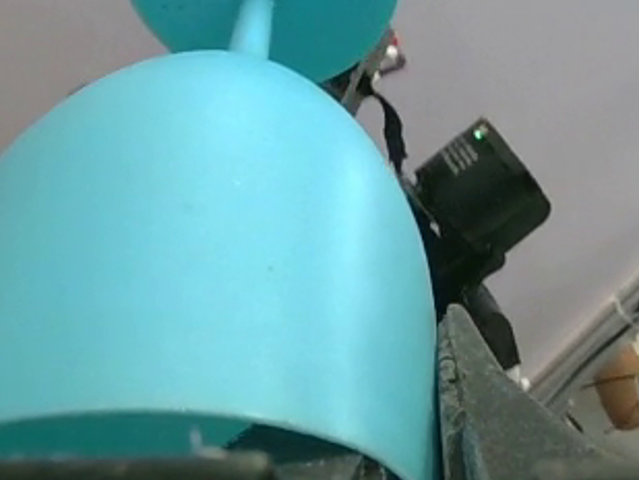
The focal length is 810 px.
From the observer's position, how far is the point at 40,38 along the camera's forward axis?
74.5cm

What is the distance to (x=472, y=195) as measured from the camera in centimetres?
43.6

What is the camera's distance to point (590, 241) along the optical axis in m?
0.77

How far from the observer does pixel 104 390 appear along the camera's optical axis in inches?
3.12

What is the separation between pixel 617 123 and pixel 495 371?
26.76 inches

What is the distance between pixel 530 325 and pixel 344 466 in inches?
30.03

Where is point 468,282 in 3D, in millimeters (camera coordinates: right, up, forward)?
(88, -25, 470)

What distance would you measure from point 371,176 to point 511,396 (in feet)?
0.14

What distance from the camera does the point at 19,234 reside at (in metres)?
0.10

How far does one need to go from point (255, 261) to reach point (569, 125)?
68.5cm

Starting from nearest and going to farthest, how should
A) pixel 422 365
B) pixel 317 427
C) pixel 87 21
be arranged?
pixel 317 427 < pixel 422 365 < pixel 87 21

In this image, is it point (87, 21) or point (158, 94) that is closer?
point (158, 94)

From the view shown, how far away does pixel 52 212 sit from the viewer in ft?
0.33

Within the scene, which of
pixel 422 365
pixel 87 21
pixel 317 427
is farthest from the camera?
pixel 87 21

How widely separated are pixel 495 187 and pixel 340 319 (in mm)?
355

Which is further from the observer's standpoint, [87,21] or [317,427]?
[87,21]

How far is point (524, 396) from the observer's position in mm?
96

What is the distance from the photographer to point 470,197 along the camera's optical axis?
0.44 m

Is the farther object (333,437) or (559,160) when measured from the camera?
(559,160)

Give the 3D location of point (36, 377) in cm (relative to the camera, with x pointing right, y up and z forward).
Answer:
(-2.6, -1.3, 8.1)

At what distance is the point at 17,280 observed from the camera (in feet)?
0.30

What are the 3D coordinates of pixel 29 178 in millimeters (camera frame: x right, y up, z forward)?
(-36, 8, 109)

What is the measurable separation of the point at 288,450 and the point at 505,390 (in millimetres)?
30
